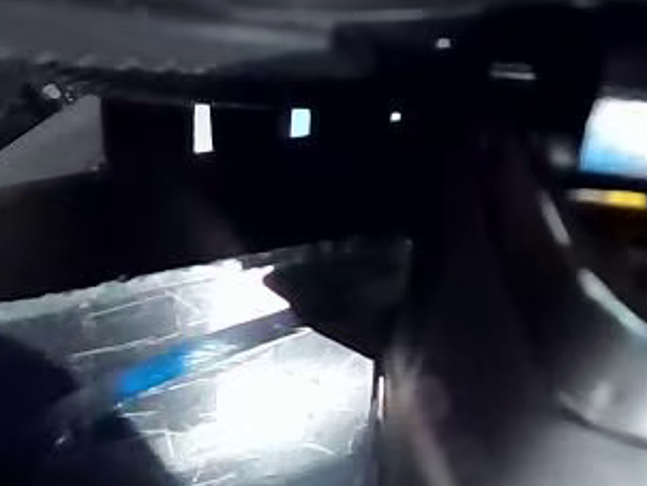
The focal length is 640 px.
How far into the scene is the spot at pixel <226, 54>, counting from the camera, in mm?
60
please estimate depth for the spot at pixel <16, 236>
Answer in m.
0.099
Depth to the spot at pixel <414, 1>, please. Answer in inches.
2.1
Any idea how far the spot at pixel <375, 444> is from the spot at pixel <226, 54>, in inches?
3.4
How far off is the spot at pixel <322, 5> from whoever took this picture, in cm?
5.4
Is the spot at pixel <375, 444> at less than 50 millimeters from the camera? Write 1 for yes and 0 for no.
0
